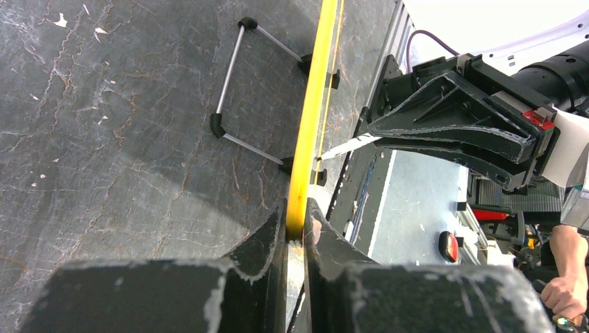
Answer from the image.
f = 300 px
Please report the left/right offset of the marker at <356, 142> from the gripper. Maybe 5.6 cm to the right.
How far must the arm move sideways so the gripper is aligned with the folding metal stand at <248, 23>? Close to 5.7 cm to the left.
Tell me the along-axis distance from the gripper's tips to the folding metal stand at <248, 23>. About 27.7 cm along the axis.
